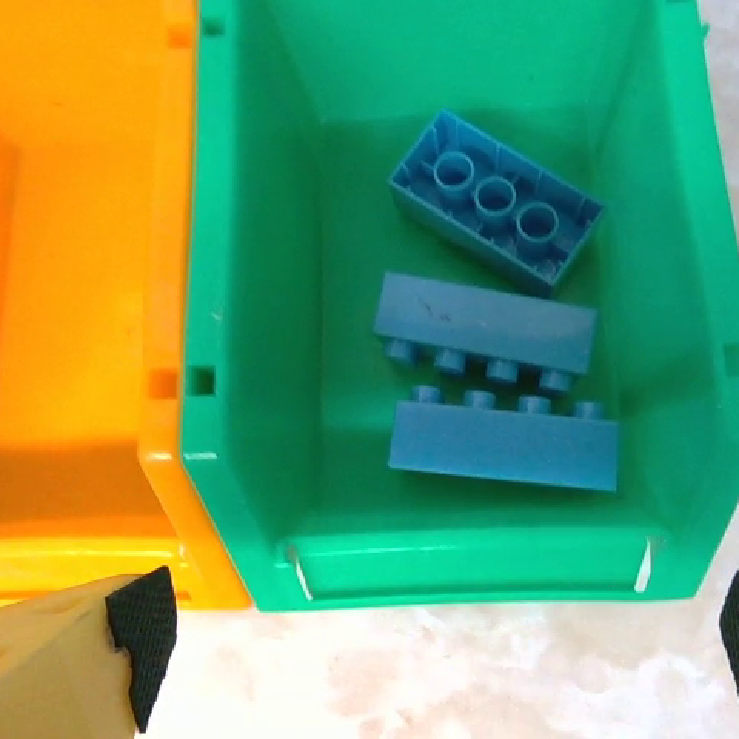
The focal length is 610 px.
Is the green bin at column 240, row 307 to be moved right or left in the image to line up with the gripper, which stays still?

right

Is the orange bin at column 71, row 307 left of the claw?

yes

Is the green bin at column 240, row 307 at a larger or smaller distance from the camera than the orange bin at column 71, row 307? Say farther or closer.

closer

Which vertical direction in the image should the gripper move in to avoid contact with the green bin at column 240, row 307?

down

